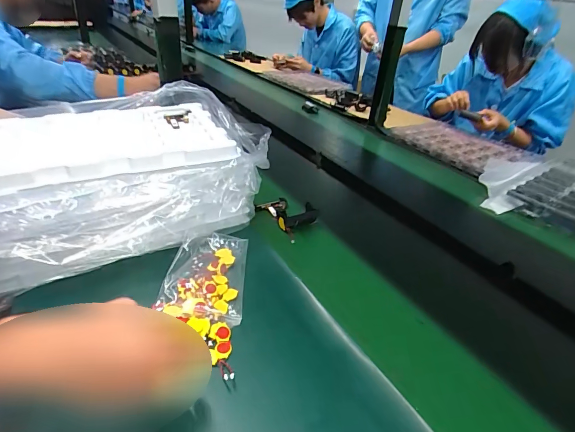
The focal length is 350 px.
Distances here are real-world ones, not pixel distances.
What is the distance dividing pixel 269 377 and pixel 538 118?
4.064 feet

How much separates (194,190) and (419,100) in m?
1.431

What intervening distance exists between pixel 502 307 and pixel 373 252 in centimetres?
21.8

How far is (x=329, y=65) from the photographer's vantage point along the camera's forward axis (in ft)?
6.378

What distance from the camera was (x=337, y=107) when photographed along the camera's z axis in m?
1.340

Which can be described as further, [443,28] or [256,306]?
[443,28]

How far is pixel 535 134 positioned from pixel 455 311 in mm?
942

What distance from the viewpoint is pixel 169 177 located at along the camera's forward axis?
52.1 cm

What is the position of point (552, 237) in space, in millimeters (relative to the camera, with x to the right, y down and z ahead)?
(558, 46, 740)

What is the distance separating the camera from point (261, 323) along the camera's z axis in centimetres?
45.2

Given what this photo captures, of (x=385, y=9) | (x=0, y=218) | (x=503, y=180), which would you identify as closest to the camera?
(x=0, y=218)

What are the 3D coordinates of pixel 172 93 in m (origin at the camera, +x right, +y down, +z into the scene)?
(-0.237, -0.252, 0.725)

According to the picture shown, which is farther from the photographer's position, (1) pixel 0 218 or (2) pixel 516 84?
(2) pixel 516 84

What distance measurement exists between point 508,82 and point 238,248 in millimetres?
1117

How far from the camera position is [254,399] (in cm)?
37.8

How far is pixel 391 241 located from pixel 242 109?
82.9 centimetres

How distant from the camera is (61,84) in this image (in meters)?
1.033

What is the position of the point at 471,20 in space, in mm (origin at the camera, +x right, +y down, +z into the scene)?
(767, -813, 1465)

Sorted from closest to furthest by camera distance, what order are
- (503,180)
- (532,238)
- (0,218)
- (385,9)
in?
(0,218) → (532,238) → (503,180) → (385,9)

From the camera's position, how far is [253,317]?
0.460 metres

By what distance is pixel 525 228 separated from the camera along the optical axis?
30.13 inches

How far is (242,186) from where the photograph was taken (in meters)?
0.604

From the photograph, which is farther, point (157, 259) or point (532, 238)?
point (532, 238)
